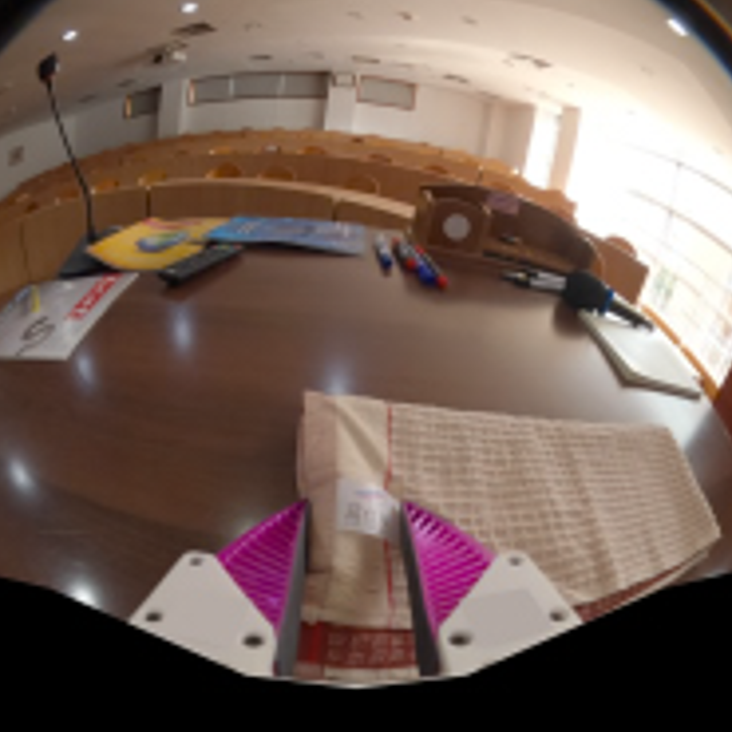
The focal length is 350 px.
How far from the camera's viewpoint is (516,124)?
476.0 cm

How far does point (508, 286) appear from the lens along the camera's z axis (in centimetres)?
54.7

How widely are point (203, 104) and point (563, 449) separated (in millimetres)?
8011

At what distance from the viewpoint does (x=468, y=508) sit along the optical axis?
0.207 metres

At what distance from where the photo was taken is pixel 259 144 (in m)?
3.800

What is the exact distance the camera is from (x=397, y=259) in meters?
0.560

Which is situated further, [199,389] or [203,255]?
[203,255]

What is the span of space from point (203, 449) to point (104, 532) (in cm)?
9.7

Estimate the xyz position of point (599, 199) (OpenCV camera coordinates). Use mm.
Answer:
(3700, -2643, 4021)

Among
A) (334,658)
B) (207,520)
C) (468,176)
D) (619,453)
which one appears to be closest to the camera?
(334,658)

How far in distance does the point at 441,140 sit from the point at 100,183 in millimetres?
5690

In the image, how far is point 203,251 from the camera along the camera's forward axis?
465 mm

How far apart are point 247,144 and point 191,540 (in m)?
5.041

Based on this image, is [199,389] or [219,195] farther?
[219,195]

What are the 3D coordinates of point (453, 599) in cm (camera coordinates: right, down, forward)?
(2.5, 6.6, 7.9)

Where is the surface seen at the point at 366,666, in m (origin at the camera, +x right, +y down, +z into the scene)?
(0.001, 0.146, 0.119)

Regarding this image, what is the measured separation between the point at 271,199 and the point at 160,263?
177.9 centimetres

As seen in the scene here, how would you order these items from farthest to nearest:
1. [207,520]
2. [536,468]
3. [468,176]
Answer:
[468,176] → [536,468] → [207,520]

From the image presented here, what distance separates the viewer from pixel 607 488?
0.739ft

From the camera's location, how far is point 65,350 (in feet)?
0.877

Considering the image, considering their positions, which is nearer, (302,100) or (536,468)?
(536,468)

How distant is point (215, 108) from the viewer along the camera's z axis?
503.9 cm

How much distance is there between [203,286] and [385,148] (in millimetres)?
4039
